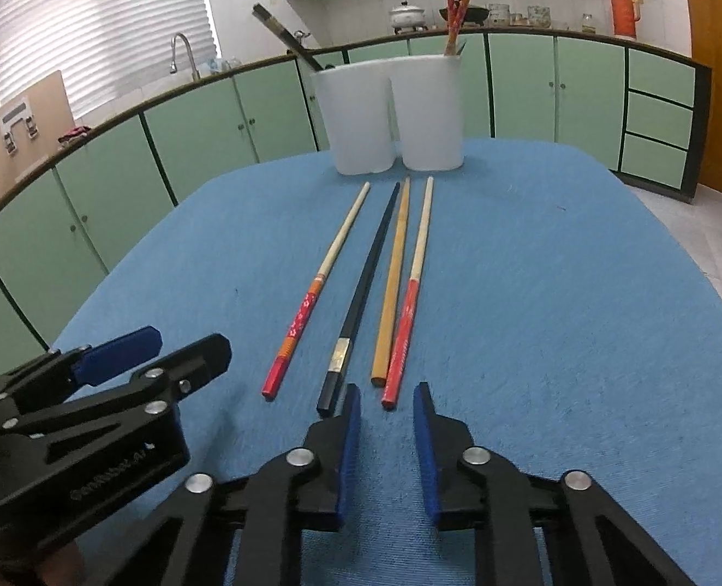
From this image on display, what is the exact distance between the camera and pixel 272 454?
0.127 m

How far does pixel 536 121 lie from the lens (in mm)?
1420

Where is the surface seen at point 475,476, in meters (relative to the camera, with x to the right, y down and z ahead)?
(0.027, 0.044, 0.068)

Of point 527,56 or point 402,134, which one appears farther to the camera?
point 527,56

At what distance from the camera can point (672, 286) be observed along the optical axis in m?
0.145

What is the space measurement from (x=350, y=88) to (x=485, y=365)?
11.07 inches

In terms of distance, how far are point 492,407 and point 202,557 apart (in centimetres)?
11.7

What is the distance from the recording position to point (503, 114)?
151.7 centimetres

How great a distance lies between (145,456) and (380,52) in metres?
2.215

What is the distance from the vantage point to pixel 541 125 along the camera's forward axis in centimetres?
141.6

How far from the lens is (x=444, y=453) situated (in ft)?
0.262

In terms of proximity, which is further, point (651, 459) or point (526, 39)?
point (526, 39)

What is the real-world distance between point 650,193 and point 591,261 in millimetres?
1748

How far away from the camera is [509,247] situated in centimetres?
20.5

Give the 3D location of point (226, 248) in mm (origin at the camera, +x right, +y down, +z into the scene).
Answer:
(-122, -41, 286)

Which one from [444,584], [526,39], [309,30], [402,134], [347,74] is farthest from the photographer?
[309,30]

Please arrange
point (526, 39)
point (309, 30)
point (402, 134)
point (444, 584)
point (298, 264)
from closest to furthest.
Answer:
point (444, 584) < point (298, 264) < point (402, 134) < point (526, 39) < point (309, 30)

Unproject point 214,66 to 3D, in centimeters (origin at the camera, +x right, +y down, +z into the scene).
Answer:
(-95.6, -143.8, 161.5)

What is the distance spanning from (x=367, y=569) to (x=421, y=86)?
346mm

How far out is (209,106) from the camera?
126.4cm

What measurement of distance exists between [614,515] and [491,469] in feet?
0.110

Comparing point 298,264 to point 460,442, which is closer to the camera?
point 460,442

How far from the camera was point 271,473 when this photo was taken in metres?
0.069
